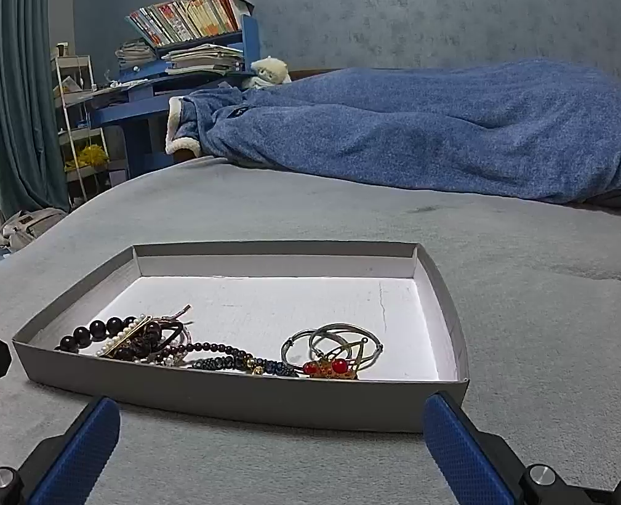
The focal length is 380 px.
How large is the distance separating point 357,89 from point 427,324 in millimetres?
1021

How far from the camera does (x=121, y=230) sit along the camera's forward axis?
552mm

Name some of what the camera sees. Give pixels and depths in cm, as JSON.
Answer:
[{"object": "teal curtain", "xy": [16, 62], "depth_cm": 134.5}, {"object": "blue desk", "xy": [148, 105], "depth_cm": 144.2}, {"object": "blue blanket", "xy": [426, 127], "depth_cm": 88.1}]

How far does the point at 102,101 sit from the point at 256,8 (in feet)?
2.880

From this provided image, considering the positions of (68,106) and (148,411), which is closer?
(148,411)

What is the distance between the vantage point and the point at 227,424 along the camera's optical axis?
0.189 m

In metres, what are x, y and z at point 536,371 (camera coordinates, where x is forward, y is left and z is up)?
(0.221, -0.161, -0.077)

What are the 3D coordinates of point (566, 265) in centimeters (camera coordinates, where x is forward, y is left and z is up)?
(39.3, -32.0, -0.7)

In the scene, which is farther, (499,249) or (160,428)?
(499,249)

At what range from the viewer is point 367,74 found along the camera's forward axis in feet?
3.721

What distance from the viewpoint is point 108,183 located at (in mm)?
1971

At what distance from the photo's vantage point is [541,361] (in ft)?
0.758

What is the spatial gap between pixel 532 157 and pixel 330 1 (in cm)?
127.8

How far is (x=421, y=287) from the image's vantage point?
1.030ft

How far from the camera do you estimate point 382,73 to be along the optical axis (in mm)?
1120

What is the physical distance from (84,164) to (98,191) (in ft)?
0.640

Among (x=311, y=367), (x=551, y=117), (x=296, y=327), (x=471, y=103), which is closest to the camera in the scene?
(x=311, y=367)

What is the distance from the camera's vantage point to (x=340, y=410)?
17.7cm
